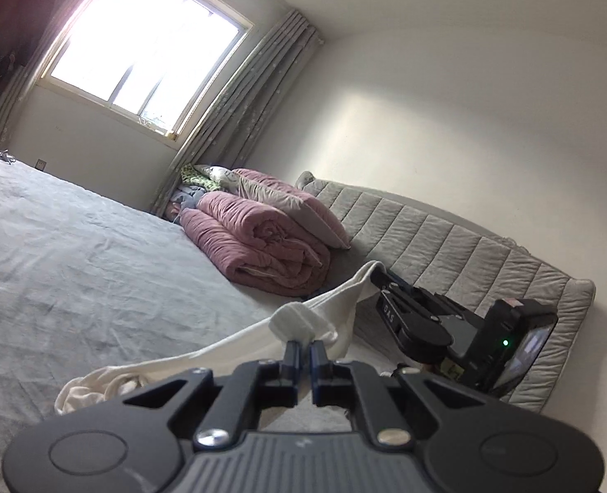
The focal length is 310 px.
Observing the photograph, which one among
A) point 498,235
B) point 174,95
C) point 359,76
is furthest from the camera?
point 174,95

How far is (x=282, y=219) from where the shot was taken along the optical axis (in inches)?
48.74

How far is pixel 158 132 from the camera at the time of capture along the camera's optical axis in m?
2.23

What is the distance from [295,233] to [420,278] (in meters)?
0.55

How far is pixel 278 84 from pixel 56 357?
2.85 meters

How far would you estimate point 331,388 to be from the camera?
9.5 centimetres

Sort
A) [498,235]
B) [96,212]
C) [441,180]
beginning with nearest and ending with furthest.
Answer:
1. [96,212]
2. [498,235]
3. [441,180]

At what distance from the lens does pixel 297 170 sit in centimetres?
218.1

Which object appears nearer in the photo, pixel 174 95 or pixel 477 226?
pixel 477 226

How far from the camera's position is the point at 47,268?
43.3 centimetres

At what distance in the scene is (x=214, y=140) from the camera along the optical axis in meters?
2.44

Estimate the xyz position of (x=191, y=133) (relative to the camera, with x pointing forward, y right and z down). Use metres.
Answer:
(2.277, -0.896, -0.927)

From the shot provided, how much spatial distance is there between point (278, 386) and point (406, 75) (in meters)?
2.19

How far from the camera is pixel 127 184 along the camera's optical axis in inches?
85.69

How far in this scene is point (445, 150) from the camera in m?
1.41

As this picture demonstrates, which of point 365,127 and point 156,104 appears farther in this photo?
point 156,104

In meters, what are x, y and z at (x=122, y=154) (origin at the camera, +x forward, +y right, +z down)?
(2.088, -1.439, -0.766)

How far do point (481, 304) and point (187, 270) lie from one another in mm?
1036

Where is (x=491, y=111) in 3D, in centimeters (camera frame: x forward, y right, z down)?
(128.1, 96.8, -72.6)

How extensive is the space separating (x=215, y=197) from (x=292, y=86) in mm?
1932

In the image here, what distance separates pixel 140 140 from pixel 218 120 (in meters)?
0.67

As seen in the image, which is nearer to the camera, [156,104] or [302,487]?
[302,487]

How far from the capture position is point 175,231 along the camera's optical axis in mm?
1394
